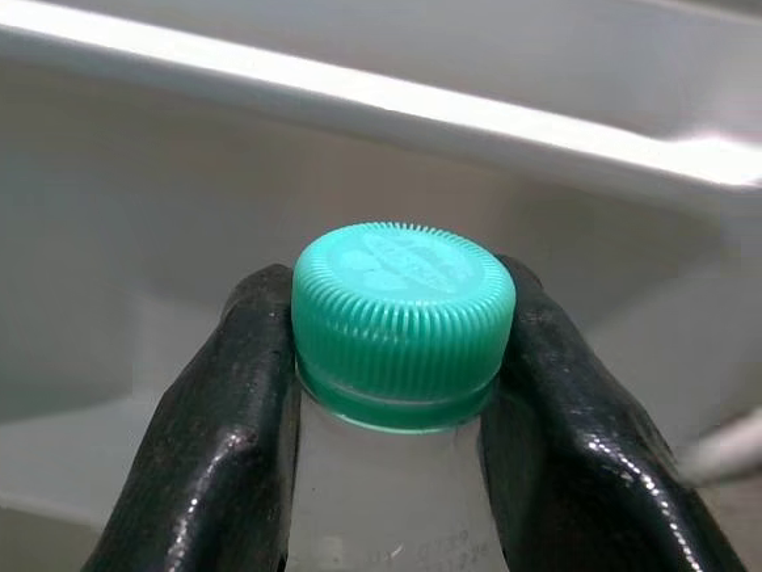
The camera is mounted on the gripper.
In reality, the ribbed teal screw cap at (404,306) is 3cm wide.
